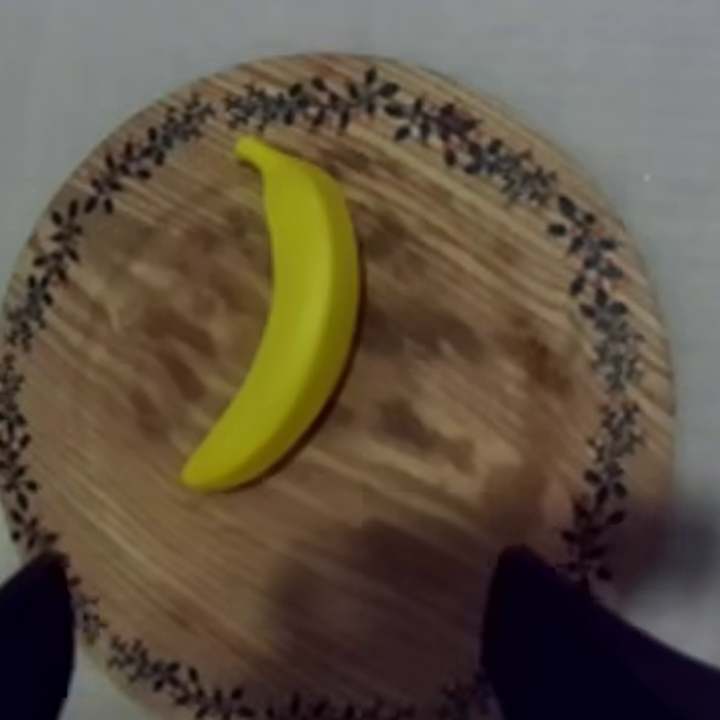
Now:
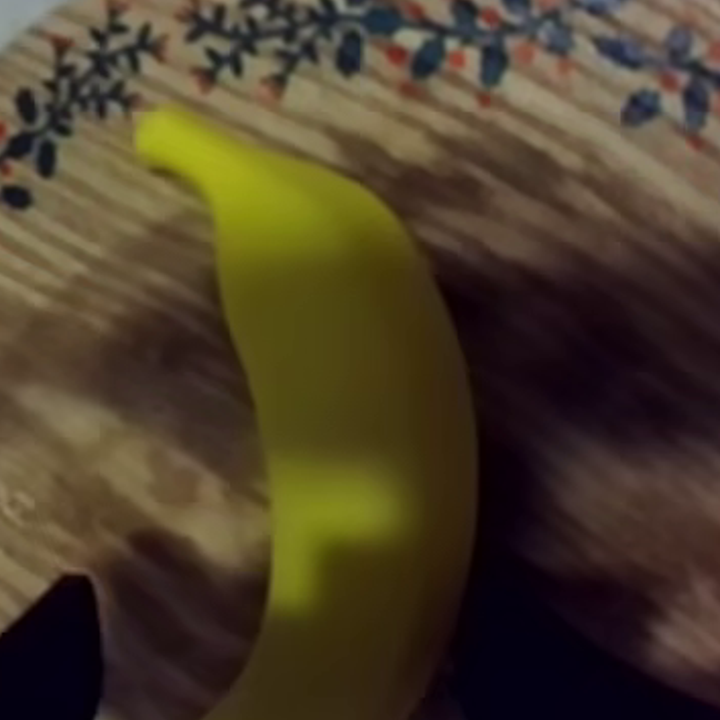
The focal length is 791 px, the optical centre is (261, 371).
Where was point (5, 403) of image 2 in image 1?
[123, 272]
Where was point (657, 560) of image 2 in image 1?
[420, 331]
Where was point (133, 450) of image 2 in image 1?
[185, 290]
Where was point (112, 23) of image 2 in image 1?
[194, 101]
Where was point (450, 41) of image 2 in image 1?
[326, 110]
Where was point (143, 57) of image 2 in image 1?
[207, 116]
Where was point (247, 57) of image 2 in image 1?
[249, 118]
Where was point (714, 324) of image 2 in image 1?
[436, 219]
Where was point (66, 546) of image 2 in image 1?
[145, 344]
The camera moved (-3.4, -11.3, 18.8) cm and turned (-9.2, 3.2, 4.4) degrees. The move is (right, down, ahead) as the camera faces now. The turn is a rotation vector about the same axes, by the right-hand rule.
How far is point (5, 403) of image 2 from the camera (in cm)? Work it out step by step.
In image 1: (123, 272)
Lens distortion: too large to triangulate
Estimated depth ≈ 18.3 cm
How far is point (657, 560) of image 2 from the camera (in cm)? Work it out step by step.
In image 1: (420, 331)
Lens distortion: too large to triangulate
Estimated depth ≈ 14.0 cm
